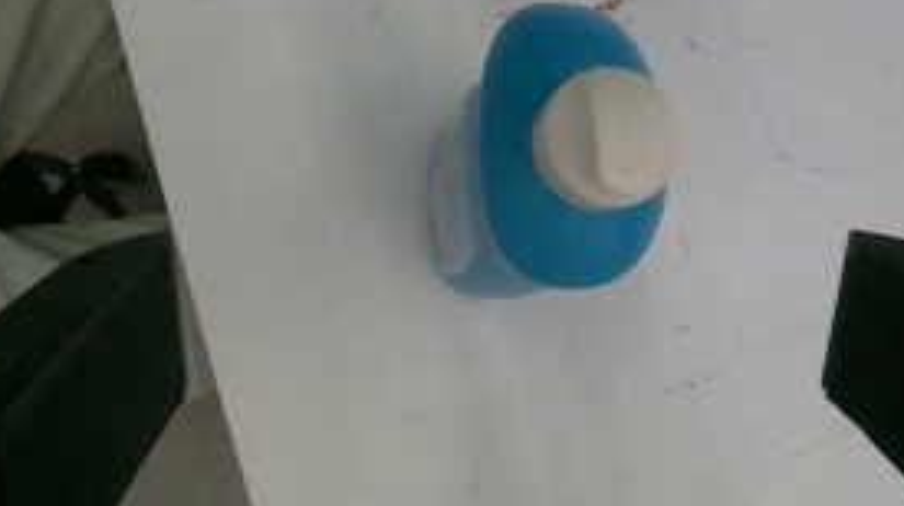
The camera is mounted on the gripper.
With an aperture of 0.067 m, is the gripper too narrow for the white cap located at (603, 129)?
nope
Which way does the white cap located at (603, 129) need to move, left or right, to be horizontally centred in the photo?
left
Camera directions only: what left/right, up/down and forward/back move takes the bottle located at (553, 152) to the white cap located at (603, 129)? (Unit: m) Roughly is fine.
right 0.01 m / up 0.00 m / back 0.01 m
